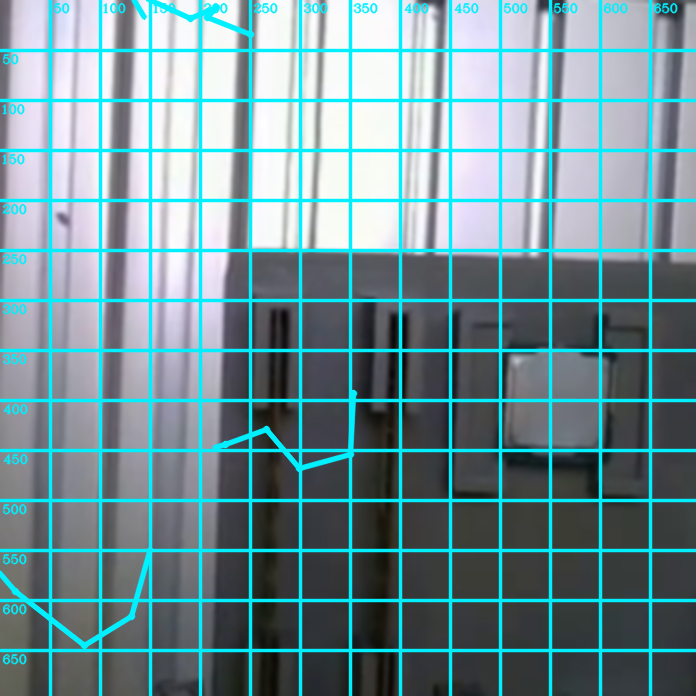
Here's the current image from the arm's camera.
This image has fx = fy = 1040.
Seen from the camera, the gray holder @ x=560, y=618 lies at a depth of 0.34 metres.
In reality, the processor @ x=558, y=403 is 0.03 metres wide.
